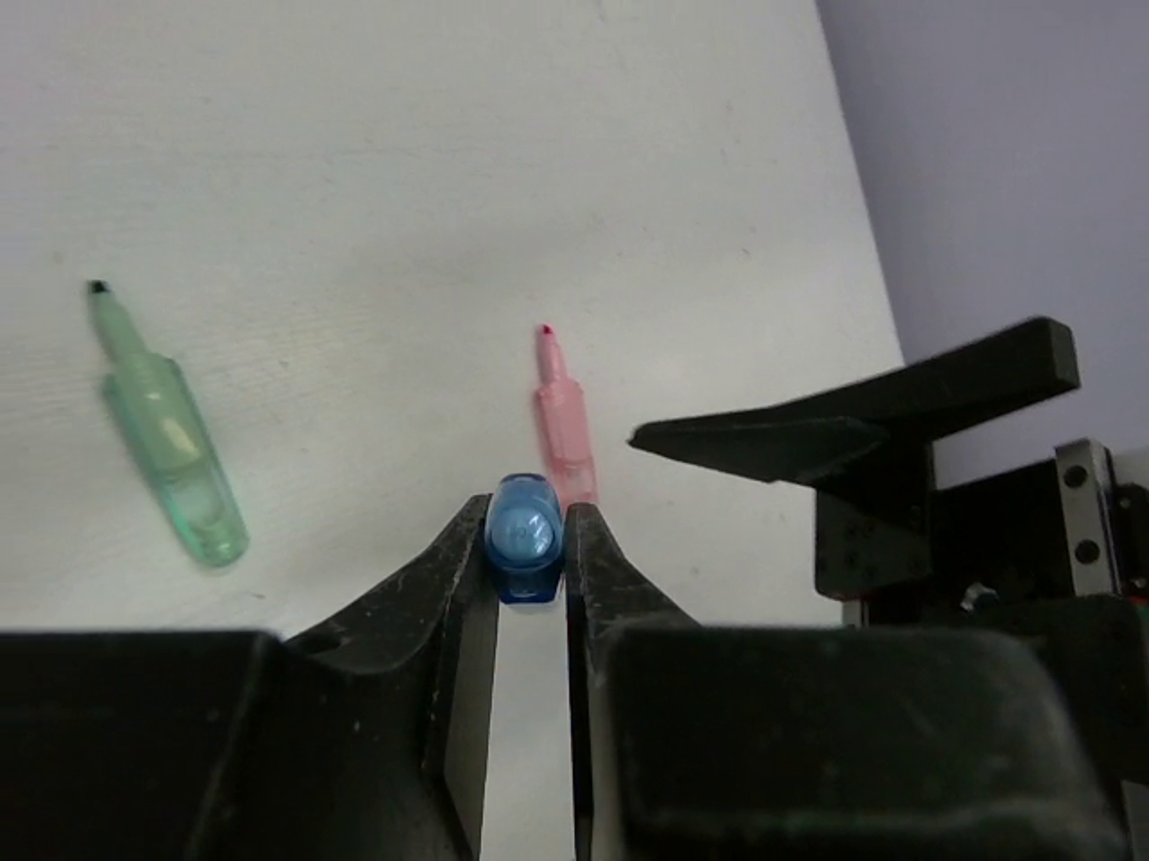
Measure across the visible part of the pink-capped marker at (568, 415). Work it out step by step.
Physical size ≈ 2.6 cm
Endpoints: (539, 420), (585, 413)
Size in the image = √((585 - 539)² + (420 - 413)²) = 47 px
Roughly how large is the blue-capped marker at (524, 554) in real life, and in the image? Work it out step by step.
Physical size ≈ 2.3 cm
Endpoints: (524, 474), (524, 601)
Size in the image = 601 - 474 = 127 px
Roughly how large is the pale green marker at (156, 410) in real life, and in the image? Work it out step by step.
Physical size ≈ 11.8 cm
Endpoints: (94, 282), (229, 562)
Size in the image = √((229 - 94)² + (562 - 282)²) = 311 px
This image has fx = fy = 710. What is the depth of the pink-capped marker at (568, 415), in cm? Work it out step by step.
Depth = focal length × physical size / size in the image = 710 × 2.6 / 47 = 39.3 cm
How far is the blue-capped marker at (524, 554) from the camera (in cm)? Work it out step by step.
Depth = focal length × physical size / size in the image = 710 × 2.3 / 127 = 12.9 cm
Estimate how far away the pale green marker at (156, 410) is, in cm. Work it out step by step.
Depth = focal length × physical size / size in the image = 710 × 11.8 / 311 = 26.9 cm
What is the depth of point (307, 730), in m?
0.049
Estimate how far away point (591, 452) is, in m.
0.402
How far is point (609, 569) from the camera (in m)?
0.102
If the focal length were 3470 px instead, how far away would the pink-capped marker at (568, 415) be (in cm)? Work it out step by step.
Depth = focal length × physical size / size in the image = 3470 × 2.6 / 47 = 192.0 cm
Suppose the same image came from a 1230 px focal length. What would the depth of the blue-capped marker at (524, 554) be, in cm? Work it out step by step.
Depth = focal length × physical size / size in the image = 1230 × 2.3 / 127 = 22.3 cm
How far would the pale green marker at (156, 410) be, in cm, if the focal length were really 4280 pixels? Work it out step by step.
Depth = focal length × physical size / size in the image = 4280 × 11.8 / 311 = 162.4 cm
